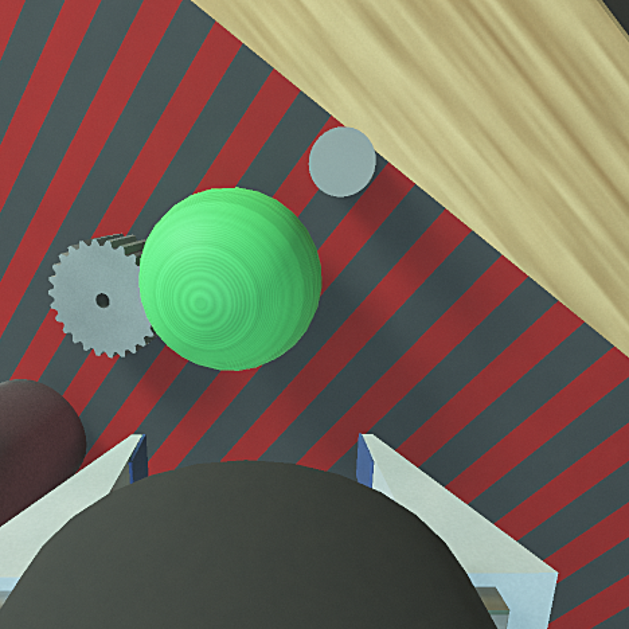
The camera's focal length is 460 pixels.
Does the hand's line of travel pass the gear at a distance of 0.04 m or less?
No.

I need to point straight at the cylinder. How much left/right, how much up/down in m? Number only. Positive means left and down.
-0.029, -0.087

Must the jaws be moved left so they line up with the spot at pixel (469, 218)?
No.

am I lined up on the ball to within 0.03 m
No.

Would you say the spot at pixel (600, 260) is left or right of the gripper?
right

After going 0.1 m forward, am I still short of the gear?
No.

